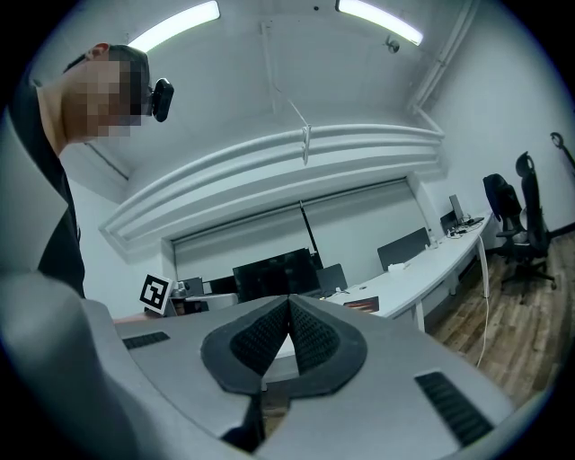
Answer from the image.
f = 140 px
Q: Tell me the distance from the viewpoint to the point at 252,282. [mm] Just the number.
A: 977
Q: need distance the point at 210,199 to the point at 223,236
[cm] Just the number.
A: 45.5
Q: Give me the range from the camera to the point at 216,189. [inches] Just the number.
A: 52.4
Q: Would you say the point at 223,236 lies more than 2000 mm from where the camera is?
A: Nope.
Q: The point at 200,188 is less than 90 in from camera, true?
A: Yep.
